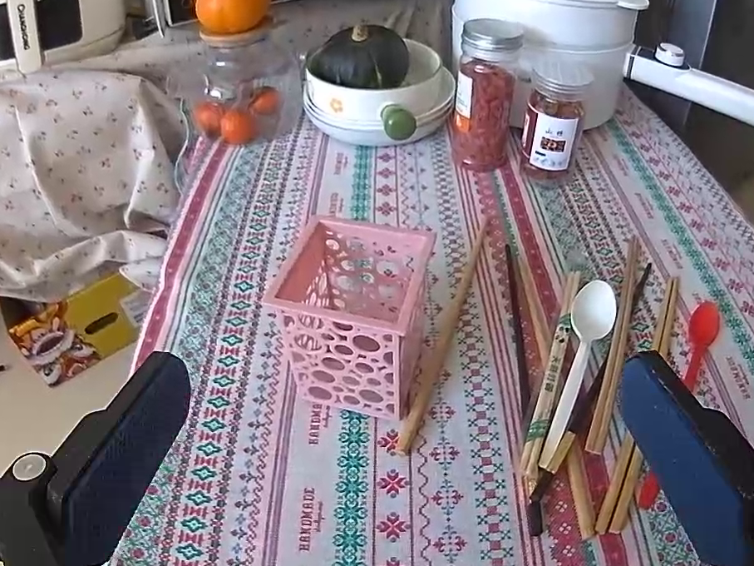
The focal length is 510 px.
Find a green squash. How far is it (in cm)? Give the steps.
Position in the image: (366, 58)
Opposite edges: (314, 54), (409, 58)
Apparent size = sqrt((409 - 314)^2 + (58 - 54)^2) = 95 px
Actual size: about 10.3 cm
Depth = focal length * actual size / apparent size = 510 * 10.3 / 95 = 55.3 cm
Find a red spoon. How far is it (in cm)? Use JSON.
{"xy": [703, 325], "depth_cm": 34.7}
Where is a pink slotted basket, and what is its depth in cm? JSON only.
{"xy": [329, 314], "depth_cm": 24.5}
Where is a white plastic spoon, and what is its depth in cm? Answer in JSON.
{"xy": [597, 306], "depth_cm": 36.3}
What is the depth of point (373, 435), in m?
0.293
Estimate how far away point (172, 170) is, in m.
0.609
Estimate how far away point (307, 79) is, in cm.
53.2
